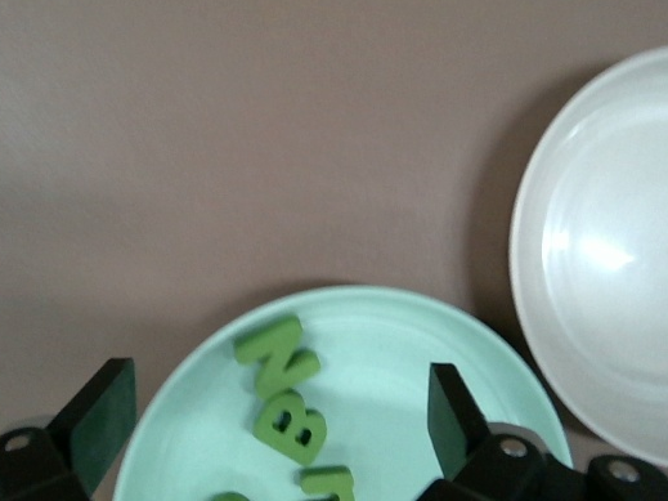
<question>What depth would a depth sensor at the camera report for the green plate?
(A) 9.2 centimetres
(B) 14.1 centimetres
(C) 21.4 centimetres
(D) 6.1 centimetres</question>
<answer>C</answer>
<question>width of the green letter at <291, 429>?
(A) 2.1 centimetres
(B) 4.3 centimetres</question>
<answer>A</answer>
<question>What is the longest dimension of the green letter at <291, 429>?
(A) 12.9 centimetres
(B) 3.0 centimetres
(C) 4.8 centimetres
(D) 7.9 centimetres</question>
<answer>B</answer>
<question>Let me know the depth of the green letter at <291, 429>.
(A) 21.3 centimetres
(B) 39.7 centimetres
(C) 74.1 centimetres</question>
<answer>A</answer>
